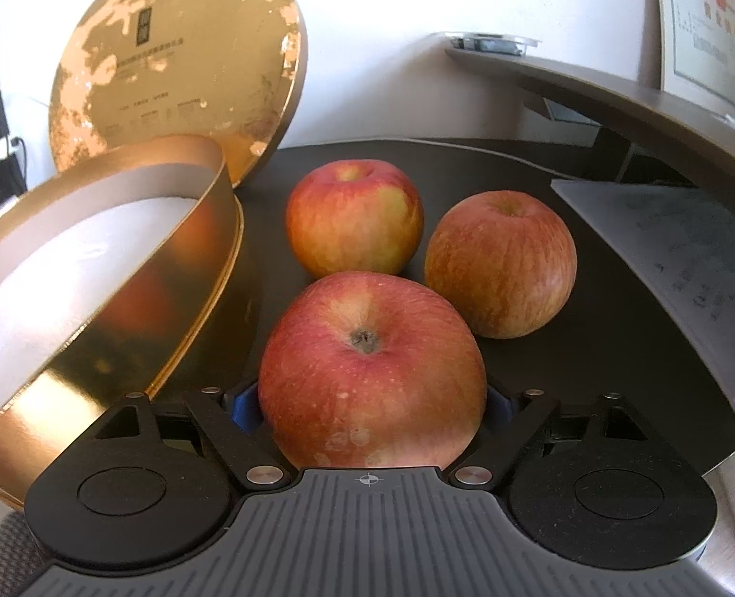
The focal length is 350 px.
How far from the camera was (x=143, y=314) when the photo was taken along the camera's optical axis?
0.108 m

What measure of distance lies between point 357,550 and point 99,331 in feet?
0.331

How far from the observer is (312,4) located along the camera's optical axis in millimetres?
318

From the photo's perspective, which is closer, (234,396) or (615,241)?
(234,396)

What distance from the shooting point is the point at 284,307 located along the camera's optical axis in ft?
0.687

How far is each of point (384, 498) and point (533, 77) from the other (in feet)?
0.803

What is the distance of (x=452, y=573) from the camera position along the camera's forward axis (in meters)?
0.035

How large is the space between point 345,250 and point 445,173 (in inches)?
8.69

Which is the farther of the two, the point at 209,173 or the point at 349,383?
the point at 209,173

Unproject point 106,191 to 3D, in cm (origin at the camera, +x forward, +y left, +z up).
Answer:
(30.0, 29.0, 11.7)

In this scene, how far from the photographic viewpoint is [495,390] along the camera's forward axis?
103 millimetres

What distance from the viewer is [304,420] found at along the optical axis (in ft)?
0.270

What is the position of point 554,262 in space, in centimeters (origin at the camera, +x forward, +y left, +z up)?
(14.5, -8.5, 1.6)

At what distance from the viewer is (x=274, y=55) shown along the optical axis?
0.886 feet

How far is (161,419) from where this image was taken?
7.6 centimetres

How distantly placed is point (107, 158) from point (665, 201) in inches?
24.93

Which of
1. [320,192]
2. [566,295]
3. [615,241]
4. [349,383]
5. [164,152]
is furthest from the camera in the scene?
[164,152]

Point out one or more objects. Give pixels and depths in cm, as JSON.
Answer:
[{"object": "curved shelf", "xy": [602, 97], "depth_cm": 12.3}, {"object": "paper sheet", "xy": [674, 245], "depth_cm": 23.9}]
